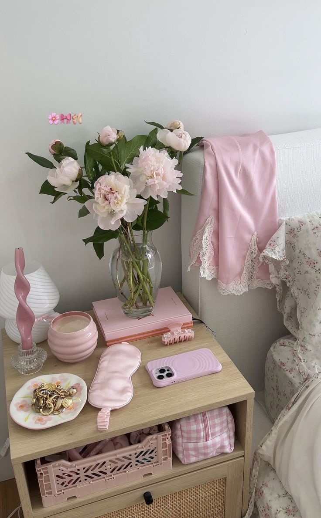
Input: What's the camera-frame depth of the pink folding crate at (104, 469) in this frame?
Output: approximately 137 cm
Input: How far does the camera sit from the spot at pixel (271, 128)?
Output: approximately 166 cm
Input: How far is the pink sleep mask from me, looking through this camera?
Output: approximately 141 cm
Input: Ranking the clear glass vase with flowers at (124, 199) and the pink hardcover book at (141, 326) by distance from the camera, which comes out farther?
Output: the pink hardcover book
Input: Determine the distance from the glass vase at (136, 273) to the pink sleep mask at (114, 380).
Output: approximately 23 cm
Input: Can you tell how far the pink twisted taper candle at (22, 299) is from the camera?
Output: approximately 141 cm
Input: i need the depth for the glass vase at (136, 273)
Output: approximately 151 cm
